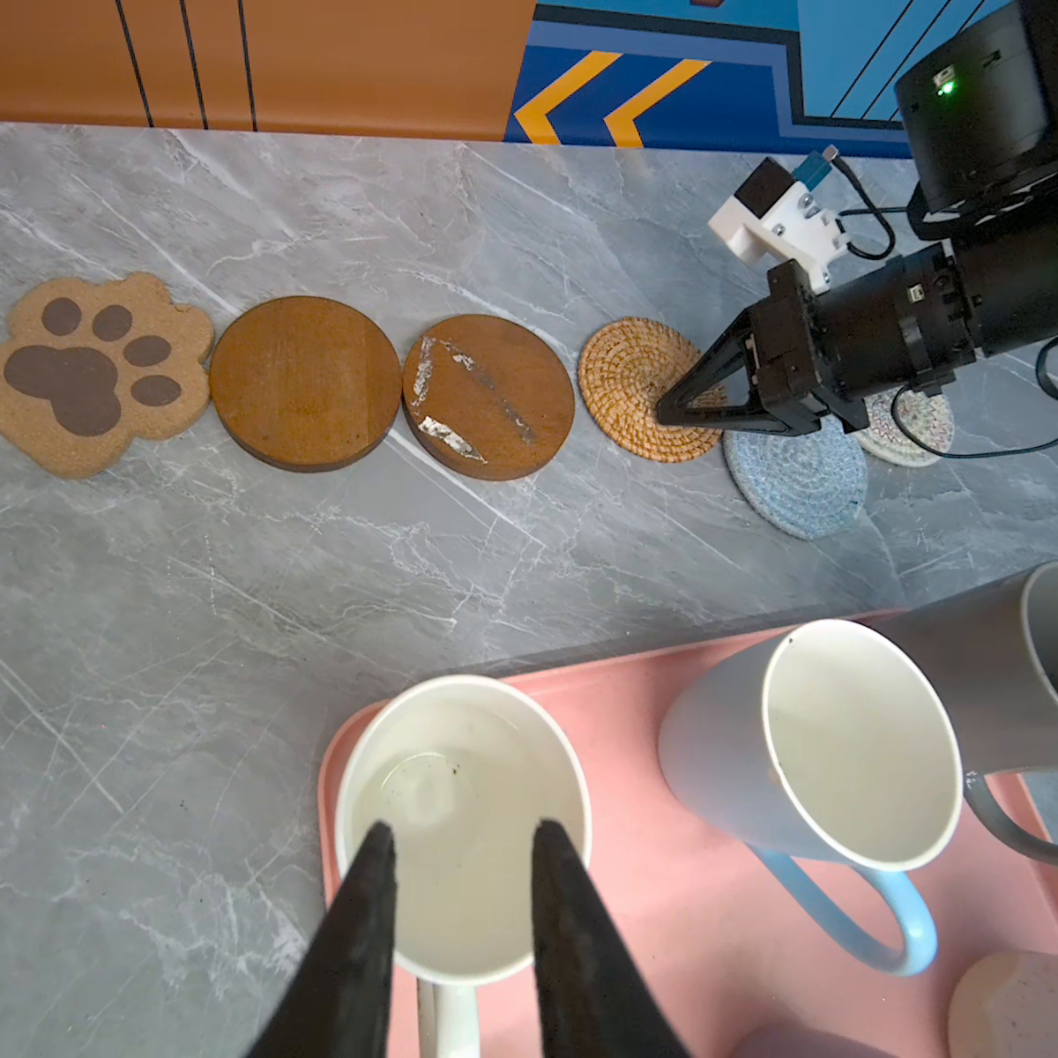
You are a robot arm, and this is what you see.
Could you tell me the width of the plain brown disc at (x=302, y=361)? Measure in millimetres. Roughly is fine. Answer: 105 mm
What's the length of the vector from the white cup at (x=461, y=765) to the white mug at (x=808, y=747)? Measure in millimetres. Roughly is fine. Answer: 166 mm
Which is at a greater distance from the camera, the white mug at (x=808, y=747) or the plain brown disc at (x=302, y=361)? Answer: The plain brown disc
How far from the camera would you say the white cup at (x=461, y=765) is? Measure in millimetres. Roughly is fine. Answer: 278 mm
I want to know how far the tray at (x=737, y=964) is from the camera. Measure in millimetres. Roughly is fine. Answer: 280 mm
